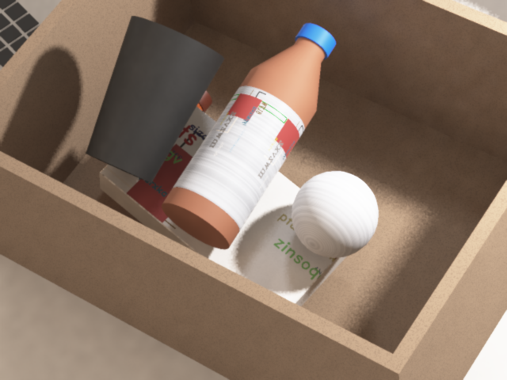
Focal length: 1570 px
Is the cup seen at (150, 96) less than 2 metres away from where the picture was taken?
yes
Tell me the distance from the viewpoint to the ball seen at (334, 214).
about 1.18 metres
The bottle seen at (249, 142) and the ball seen at (334, 214): distance?
about 0.09 metres
From where this photo was taken, how far away is the bottle seen at (249, 142)?
about 1.19 metres
From pixel (431, 278), how far is pixel (367, 55)?
about 0.20 metres
Depth to pixel (487, 145), please.
about 1.33 metres
